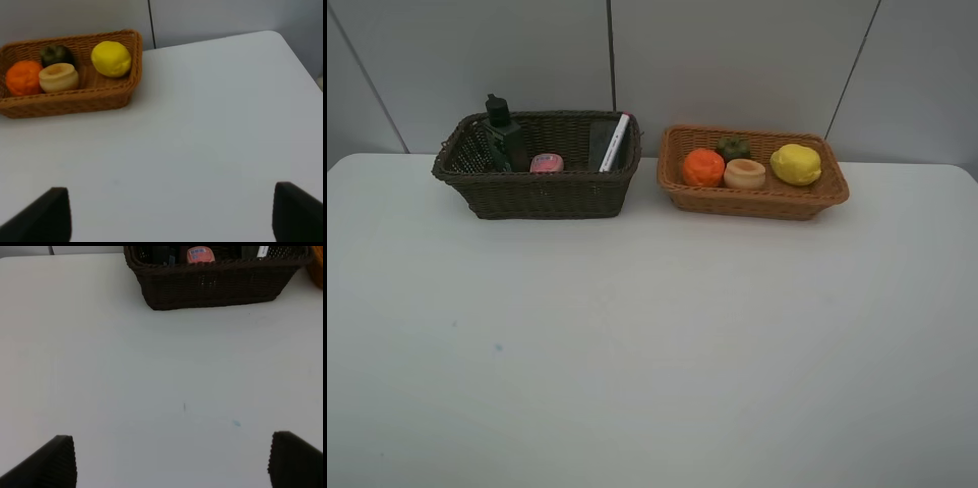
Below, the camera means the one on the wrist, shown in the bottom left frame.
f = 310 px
Query: Tell me the sideways distance I'd have to cover to line up with the brown basket at (211, 286). Report lengths in centimetres. Roughly is fine. Leave out the unit. Positive means right.
Result: 5
Query: Along the tool's pointing axis, how far past the tip is the brown basket at (211, 286)? Report lengths in centimetres. Roughly is fine. Leave out the unit.
Result: 26
